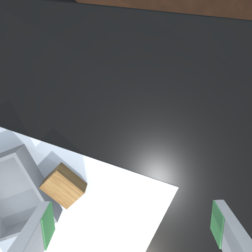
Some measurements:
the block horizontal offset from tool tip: left 0.11 meters
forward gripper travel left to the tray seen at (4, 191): 0.25 meters
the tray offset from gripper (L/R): left 0.22 meters
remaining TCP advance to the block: 0.23 meters
